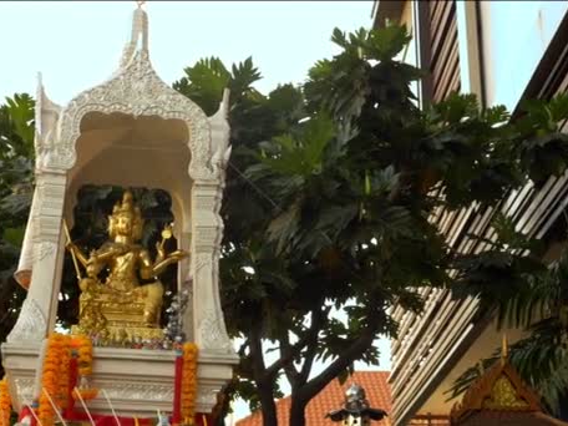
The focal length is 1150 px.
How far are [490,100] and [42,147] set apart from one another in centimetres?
739

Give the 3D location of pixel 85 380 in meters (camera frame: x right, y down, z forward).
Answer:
(-1.32, 1.11, 7.63)

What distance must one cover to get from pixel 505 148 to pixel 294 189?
6.91 feet

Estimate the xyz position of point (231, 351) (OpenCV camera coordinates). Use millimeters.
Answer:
(-364, 955, 7894)

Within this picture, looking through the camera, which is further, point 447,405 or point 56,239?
point 447,405

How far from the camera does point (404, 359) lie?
18.7 meters

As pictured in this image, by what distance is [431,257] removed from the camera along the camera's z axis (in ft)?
31.7

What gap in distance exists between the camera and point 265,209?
31.6ft

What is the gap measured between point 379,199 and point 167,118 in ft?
5.64

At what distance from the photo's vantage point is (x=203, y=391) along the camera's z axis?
7.75 meters

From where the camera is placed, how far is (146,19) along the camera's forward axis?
9.19 m

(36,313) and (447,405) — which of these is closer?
(36,313)

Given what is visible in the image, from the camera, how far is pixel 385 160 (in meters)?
9.58

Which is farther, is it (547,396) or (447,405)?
(447,405)

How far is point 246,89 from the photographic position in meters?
10.3

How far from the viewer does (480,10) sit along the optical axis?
15.0 metres

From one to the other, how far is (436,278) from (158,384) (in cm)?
295

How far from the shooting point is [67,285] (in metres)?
10.2

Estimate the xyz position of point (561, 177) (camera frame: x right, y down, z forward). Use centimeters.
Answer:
(252, -32, 1039)

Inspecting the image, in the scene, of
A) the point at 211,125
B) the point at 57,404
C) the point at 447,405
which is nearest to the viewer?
the point at 57,404

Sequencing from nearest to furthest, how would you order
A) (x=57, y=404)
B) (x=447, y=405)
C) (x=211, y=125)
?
(x=57, y=404)
(x=211, y=125)
(x=447, y=405)

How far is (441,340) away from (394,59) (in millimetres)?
6798

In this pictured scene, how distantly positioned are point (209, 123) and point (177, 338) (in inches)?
67.5
